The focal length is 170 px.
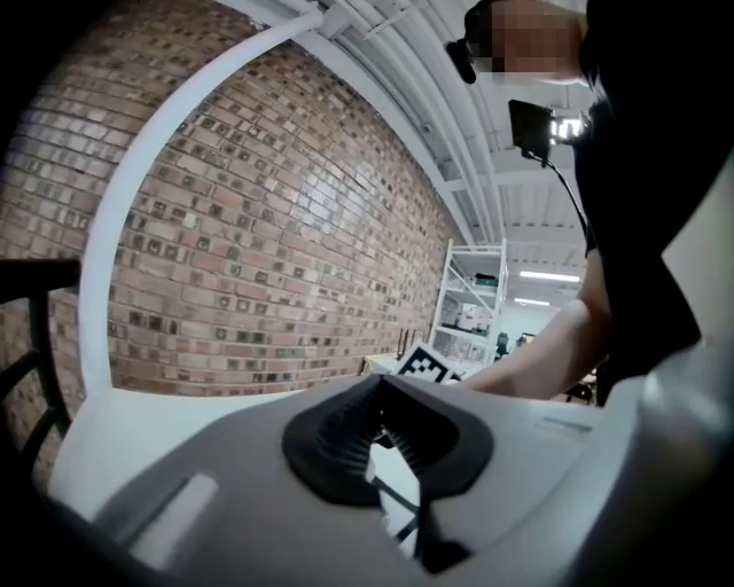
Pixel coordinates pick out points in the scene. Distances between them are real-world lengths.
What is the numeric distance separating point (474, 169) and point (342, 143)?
5.584 ft

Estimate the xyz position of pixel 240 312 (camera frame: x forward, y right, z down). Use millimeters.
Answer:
(590, -512, 89)

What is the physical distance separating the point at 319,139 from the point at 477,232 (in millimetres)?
3494

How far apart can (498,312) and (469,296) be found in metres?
0.443

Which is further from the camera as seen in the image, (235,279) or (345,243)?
(345,243)

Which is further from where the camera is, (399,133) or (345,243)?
(399,133)

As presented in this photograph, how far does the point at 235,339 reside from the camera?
0.577 meters

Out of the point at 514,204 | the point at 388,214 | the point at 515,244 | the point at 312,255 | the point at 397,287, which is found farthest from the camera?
the point at 515,244

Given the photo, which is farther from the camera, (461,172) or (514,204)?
(514,204)

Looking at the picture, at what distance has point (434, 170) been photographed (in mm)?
1703

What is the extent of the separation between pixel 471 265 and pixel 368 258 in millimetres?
1912

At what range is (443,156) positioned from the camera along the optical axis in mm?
1909

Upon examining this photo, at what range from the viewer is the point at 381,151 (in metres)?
1.114

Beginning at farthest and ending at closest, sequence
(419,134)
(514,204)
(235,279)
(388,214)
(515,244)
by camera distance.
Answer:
(515,244), (514,204), (419,134), (388,214), (235,279)

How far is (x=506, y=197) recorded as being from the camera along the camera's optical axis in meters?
2.223

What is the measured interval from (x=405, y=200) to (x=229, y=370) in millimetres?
1664

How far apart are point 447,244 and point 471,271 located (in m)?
0.606

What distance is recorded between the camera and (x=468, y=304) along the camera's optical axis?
2.385 m

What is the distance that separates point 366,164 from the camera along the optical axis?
3.336 feet

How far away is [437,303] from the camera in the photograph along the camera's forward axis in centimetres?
211.4

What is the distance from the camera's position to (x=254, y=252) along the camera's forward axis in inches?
24.15

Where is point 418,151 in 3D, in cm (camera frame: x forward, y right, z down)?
(145.6, 49.9, -141.8)

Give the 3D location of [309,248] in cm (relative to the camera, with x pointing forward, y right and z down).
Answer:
(79.8, -29.1, -20.3)
